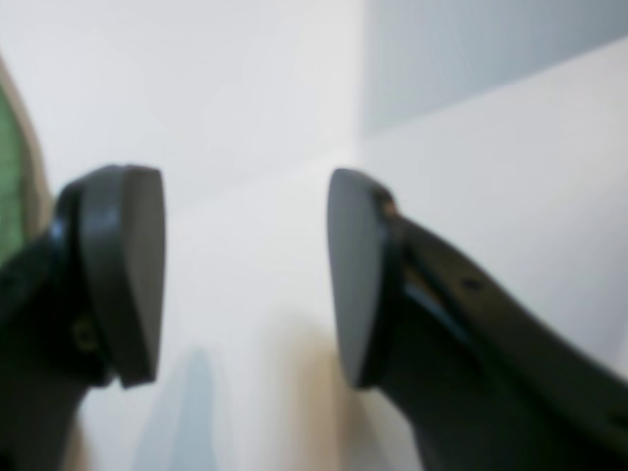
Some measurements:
1. depth check: the spot at pixel (54,127) beyond the spot at pixel (376,42)? Answer yes or no.
no
2. Estimate how far from the lens the spot at pixel (407,87) is. Use centimeters. Roughly is fine. Leave out the unit.
20
3. depth from camera for the spot at pixel (389,210)
Use centimeters. Roughly is fine. Leave out the unit.
9
